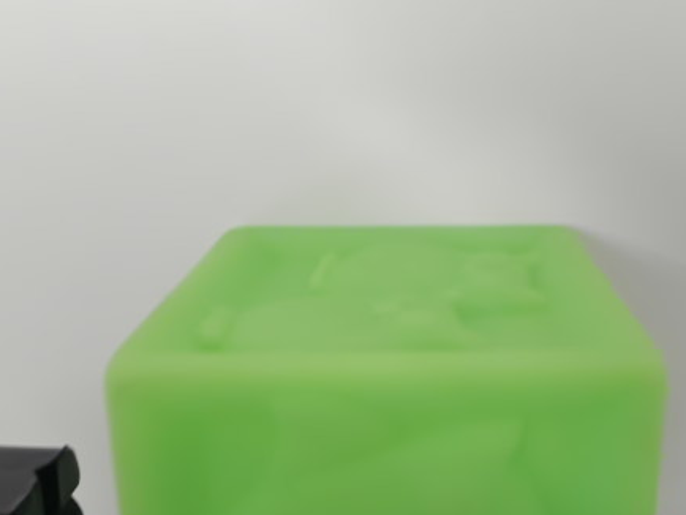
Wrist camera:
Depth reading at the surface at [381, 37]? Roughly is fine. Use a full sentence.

The depth of the surface at [381, 37] is 12 centimetres.

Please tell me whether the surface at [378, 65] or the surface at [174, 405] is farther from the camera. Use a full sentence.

Measured from the camera, the farther of the surface at [378, 65] and the surface at [174, 405] is the surface at [378, 65].

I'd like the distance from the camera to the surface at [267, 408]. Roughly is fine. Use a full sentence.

Judging by eye, the surface at [267, 408] is 8 centimetres from the camera.

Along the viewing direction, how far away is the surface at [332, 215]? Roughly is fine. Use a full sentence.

The surface at [332, 215] appears at a camera distance of 13 centimetres.

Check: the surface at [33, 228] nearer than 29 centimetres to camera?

Yes.

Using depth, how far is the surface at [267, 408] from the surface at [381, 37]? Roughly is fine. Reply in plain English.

Straight-line distance, the surface at [267, 408] to the surface at [381, 37]: 6 centimetres.

